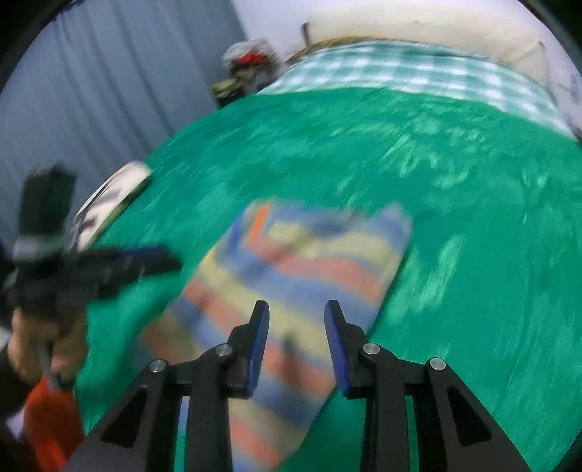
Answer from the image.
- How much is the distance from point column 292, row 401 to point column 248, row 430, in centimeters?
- My estimate is 3.8 cm.
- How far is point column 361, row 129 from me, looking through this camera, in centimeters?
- That's 35.1 cm.
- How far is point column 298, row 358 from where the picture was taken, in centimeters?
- 13.9 cm or so.
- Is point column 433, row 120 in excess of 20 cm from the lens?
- yep
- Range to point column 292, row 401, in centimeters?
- Maybe 11.9 cm.
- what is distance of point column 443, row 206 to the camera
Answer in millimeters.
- Close to 187 mm.
